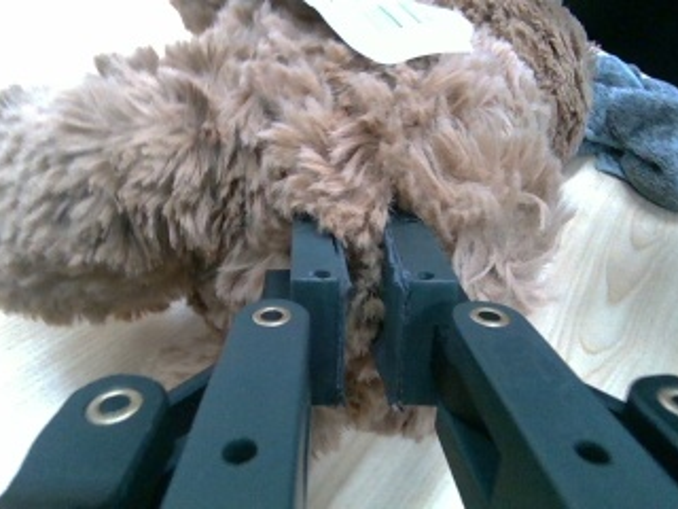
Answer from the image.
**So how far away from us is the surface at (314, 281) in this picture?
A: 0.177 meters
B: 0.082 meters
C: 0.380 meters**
B

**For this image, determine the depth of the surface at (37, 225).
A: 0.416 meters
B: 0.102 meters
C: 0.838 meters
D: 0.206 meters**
B

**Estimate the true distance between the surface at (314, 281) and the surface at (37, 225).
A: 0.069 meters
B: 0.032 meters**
A

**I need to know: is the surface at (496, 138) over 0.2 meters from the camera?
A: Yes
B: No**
B

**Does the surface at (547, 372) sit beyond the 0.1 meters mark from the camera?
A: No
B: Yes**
A

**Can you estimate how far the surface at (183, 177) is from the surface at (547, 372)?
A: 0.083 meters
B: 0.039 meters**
A

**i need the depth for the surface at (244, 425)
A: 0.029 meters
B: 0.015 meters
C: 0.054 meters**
C

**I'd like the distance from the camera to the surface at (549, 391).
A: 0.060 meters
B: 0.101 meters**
A

